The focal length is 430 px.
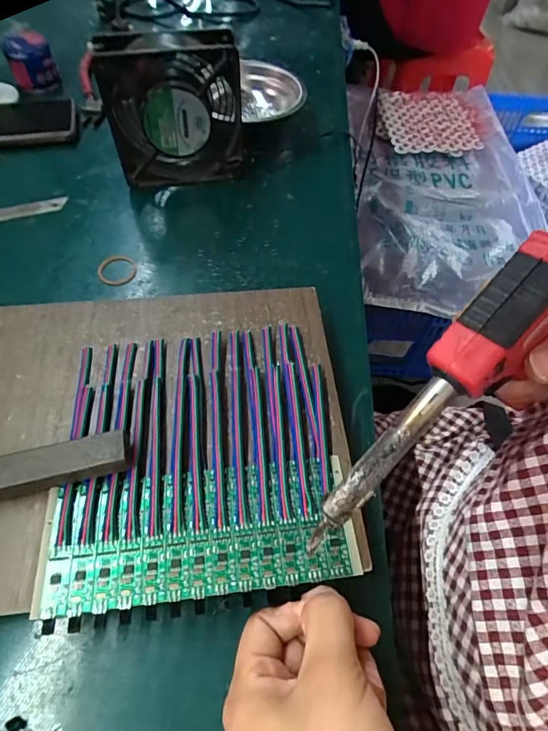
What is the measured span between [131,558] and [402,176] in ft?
3.175

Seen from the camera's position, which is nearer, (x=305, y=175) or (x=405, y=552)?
(x=405, y=552)

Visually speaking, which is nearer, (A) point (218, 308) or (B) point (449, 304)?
(A) point (218, 308)

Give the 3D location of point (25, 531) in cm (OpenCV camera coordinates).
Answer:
(-13.4, 9.0, 23.5)

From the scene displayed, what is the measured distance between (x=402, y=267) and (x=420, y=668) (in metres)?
0.652

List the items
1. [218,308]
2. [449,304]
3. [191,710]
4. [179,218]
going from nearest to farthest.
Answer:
[191,710] < [218,308] < [179,218] < [449,304]

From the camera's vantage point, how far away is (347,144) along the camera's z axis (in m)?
0.495

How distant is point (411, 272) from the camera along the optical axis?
2.658ft

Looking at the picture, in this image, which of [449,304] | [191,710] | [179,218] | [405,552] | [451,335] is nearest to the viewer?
[451,335]

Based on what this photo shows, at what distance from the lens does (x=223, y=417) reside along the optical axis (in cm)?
27.3

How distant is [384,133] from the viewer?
1045 millimetres

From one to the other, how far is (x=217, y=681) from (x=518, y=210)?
1018mm

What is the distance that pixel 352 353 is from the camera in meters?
0.341

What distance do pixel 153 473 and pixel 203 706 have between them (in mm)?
120

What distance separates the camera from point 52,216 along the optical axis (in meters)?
0.411

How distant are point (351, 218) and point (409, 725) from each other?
417mm

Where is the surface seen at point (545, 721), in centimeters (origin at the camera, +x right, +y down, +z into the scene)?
(12.6, 16.5, 20.1)

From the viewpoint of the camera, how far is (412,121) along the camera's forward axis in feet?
3.506

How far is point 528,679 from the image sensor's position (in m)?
0.203

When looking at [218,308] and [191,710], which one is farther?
[218,308]

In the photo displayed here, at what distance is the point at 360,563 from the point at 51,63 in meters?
0.615

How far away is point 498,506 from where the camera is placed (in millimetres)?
249

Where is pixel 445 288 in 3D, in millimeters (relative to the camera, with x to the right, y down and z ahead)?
(324, -146, 820)
